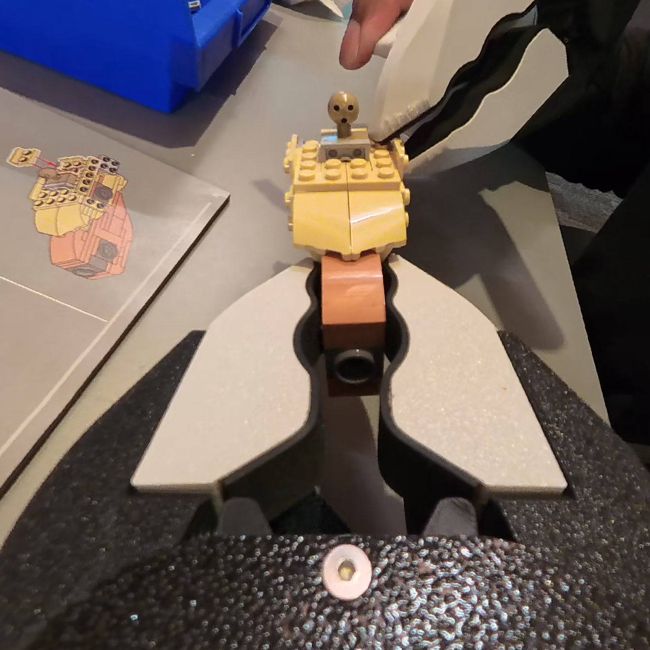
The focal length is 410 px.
the surface at (83,317) camera depth	0.167 meters
the surface at (431,189) vs the surface at (212,66) nearer	the surface at (212,66)
the surface at (327,211)-the surface at (166,107) closer to camera	the surface at (327,211)
distance camera to the surface at (194,159)	0.229 meters
